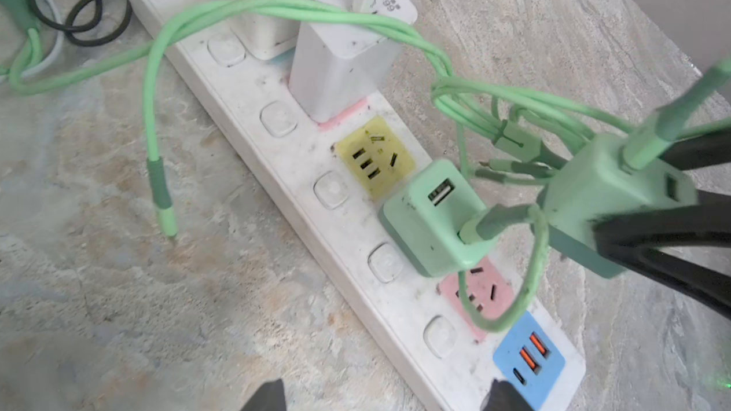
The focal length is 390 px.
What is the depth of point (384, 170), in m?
0.206
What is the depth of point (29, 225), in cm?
16.9
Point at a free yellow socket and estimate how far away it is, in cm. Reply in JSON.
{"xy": [373, 151], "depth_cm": 20.7}
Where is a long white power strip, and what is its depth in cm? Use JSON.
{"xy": [411, 318], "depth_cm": 18.5}
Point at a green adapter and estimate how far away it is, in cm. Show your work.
Position in the image: (430, 209)
Opposite edges: (408, 182), (473, 265)
Size in the image = sqrt((473 - 408)**2 + (265 - 182)**2) = 105 px
Actual size ~ 4.1 cm
Distance = focal length * actual size / size in the image = 390 * 4.1 / 105 = 15.2 cm
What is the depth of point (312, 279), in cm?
20.5
